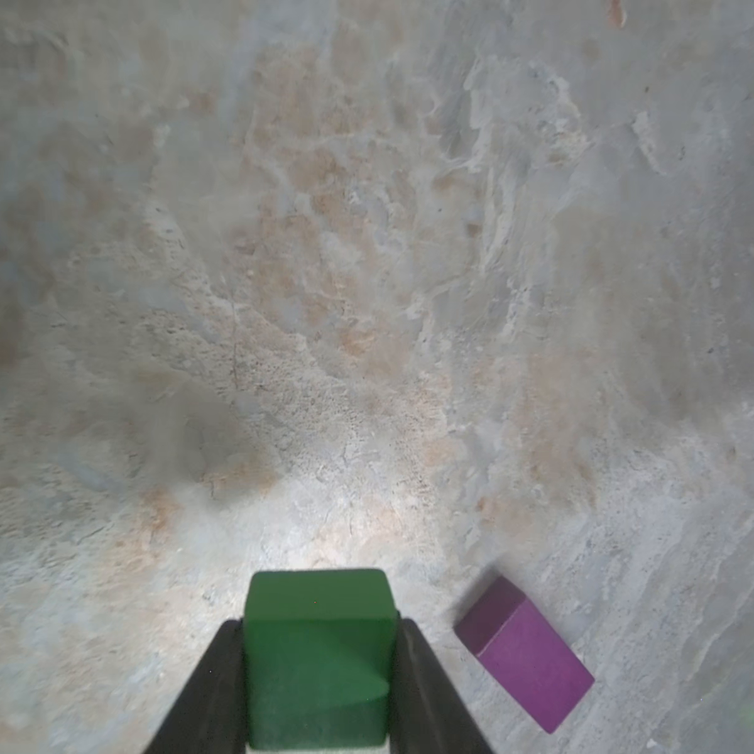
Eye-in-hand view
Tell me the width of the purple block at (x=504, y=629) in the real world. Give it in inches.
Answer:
Around 1.1 inches.
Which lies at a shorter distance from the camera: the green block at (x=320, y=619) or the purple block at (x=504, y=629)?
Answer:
The green block.
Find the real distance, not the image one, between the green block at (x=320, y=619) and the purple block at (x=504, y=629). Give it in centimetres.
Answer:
Around 10.9 centimetres.
